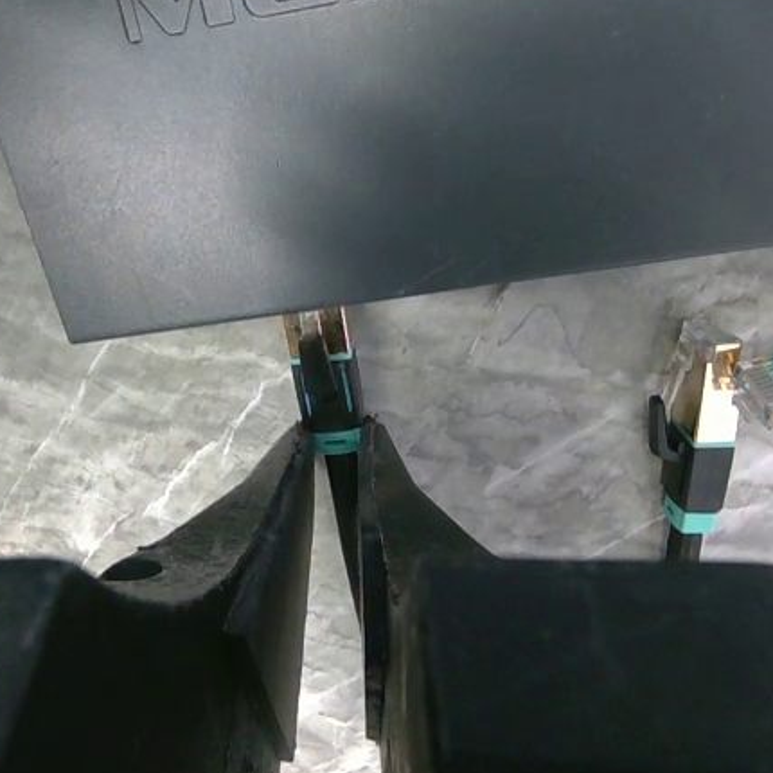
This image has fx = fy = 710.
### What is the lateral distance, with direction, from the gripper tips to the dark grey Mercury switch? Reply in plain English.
Laterally, the dark grey Mercury switch lies away from the gripper tips by 0.6cm left.

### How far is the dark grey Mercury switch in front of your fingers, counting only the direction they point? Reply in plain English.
The gripper's remaining advance to be level with the dark grey Mercury switch is 1.4cm.

